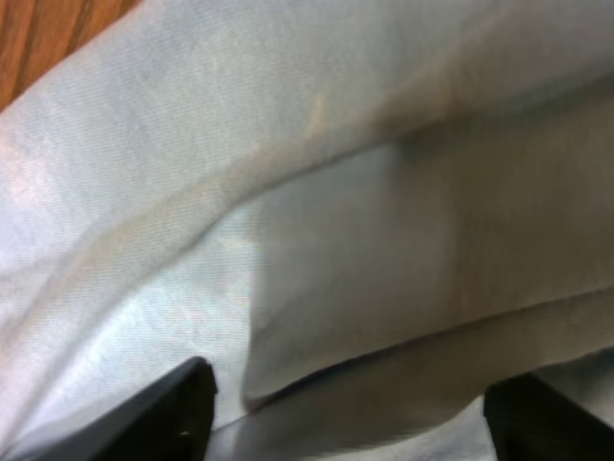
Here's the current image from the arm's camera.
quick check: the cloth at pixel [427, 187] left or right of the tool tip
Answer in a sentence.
To center on the cloth at pixel [427, 187], the arm must translate right.
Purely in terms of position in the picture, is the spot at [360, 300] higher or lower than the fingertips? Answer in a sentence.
In the picture, the spot at [360, 300] appears higher than the fingertips.
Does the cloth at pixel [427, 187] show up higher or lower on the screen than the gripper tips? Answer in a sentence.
The cloth at pixel [427, 187] is higher in the picture.
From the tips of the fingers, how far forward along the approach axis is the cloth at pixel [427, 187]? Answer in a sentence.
Only counting the approach direction, the cloth at pixel [427, 187] is forward of the fingertip plane by 14 millimetres.
